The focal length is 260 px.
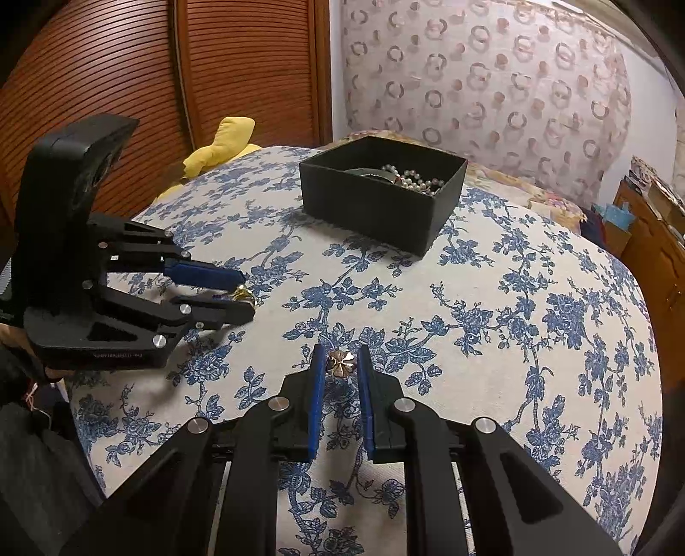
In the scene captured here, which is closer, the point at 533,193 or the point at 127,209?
the point at 127,209

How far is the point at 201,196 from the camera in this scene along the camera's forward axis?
1.032ft

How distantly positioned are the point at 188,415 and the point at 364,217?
19.7 cm

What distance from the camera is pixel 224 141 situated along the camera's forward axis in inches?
22.19

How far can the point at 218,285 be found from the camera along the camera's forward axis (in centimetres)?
17.6

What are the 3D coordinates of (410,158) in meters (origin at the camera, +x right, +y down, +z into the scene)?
(0.081, -0.152, 0.274)

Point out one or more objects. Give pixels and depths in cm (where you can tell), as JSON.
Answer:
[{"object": "wooden slatted door", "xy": [128, 77]}, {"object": "yellow plush toy", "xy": [223, 143], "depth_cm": 56.4}, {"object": "patterned headboard", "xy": [483, 72]}]

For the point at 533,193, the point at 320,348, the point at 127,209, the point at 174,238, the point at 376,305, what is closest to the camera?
the point at 320,348

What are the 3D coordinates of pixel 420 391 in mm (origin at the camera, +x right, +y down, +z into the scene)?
(44, 57, 134)

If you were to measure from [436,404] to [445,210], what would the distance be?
165 mm

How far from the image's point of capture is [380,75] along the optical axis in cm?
156.8

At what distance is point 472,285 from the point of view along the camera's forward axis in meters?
0.19

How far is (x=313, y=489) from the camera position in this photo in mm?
99

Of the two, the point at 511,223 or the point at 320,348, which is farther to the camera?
the point at 511,223

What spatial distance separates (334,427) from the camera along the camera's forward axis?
122 mm

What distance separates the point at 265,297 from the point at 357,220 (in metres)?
0.10

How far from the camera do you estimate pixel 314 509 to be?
0.09m

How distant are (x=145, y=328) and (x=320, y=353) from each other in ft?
0.31
